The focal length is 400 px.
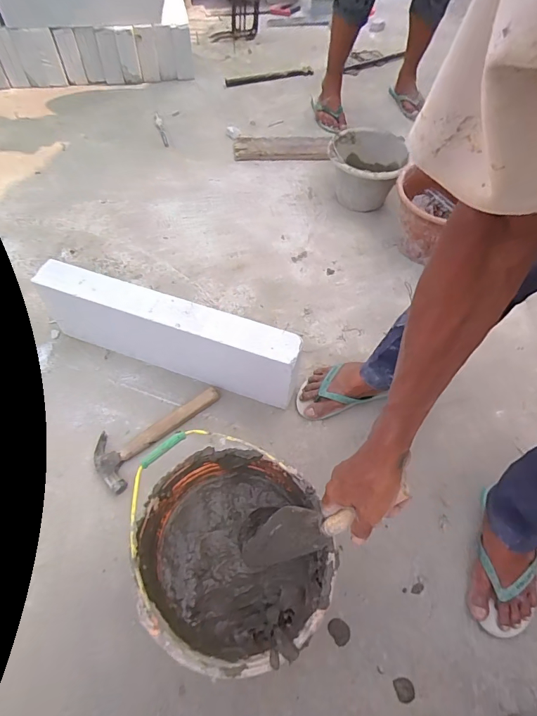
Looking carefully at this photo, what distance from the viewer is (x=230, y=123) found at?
156.9cm

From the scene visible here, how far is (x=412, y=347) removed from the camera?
0.381 meters

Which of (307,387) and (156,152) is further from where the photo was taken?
(156,152)

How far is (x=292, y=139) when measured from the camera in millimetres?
1483

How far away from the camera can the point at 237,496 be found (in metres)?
0.684

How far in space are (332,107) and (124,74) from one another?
95.1 centimetres

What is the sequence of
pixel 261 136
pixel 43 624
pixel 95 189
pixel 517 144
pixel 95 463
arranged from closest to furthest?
pixel 517 144 < pixel 43 624 < pixel 95 463 < pixel 95 189 < pixel 261 136

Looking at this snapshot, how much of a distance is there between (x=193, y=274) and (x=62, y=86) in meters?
1.284

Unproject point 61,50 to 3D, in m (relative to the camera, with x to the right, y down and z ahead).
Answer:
(-0.850, -1.263, 1.647)

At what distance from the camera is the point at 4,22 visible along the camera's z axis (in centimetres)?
172.8

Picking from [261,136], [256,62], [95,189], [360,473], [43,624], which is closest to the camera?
[360,473]

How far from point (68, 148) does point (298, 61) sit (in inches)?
44.75

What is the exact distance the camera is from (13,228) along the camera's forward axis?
120.1cm

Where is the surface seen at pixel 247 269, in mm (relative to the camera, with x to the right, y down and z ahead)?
(-60, -256, 1156)

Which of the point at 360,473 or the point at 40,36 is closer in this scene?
the point at 360,473

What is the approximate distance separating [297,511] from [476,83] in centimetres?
50.1

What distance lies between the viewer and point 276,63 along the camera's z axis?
185.2 centimetres

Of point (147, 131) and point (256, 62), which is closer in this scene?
point (147, 131)

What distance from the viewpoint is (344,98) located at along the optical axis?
1813 mm

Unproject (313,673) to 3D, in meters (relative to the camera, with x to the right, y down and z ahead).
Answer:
(0.075, 0.522, 0.664)

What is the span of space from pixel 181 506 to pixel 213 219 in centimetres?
91.4

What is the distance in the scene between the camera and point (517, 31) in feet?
0.536

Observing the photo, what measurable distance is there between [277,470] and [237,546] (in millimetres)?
137
